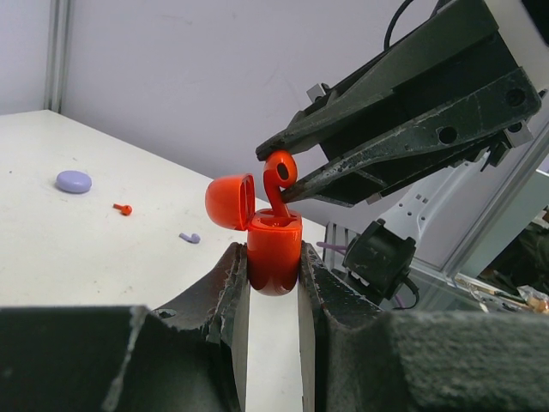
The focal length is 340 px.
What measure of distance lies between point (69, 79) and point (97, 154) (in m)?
0.259

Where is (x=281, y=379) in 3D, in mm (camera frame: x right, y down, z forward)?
(8, 189, 371)

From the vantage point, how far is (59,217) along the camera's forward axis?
0.467 m

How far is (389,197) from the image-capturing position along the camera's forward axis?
754 millimetres

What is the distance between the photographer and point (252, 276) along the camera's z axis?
0.128 metres

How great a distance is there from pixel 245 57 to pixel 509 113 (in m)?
0.641

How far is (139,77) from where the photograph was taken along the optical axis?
756 millimetres

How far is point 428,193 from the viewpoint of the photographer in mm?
463

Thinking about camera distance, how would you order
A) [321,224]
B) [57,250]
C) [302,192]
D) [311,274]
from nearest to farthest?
[311,274], [302,192], [57,250], [321,224]

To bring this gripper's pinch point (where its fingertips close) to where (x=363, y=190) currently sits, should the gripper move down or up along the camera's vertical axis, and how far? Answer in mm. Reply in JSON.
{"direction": "up", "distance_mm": 29}

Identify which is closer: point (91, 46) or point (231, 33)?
point (231, 33)

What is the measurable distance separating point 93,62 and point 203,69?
26.4cm

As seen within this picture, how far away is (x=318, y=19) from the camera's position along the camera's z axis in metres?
0.654

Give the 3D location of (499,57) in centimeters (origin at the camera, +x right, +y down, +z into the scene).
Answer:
(10.1, -6.9, 15.0)

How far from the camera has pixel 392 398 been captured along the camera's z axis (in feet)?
0.102

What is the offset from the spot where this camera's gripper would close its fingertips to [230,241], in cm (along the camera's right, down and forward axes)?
(-7.6, 3.7, 42.2)

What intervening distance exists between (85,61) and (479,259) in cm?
102.0

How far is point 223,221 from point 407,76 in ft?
0.341

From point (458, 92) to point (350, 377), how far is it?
5.98 inches

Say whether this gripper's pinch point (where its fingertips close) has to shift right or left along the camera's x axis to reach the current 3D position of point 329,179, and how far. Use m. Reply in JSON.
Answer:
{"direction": "right", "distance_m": 0.022}

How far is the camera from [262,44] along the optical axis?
2.256 feet

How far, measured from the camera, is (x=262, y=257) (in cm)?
12.1

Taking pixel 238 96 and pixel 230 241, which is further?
pixel 238 96

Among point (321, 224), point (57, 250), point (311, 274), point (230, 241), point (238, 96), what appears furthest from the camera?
point (321, 224)

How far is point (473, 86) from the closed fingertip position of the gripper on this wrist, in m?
0.117

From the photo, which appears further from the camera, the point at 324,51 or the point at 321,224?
the point at 321,224

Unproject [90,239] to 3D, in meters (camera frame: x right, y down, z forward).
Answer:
(-0.250, 0.041, 0.452)
